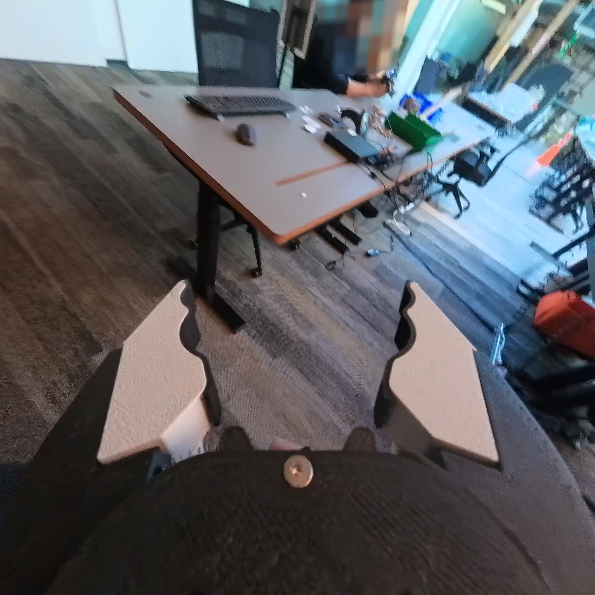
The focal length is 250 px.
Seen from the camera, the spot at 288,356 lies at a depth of 49.9 in.
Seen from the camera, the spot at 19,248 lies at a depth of 45.6 in.
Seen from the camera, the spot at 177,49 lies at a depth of 107.4 in.
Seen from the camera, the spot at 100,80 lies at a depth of 88.1 in.
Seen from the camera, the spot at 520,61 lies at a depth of 180.7 in.
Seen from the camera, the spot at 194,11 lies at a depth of 34.2 in.
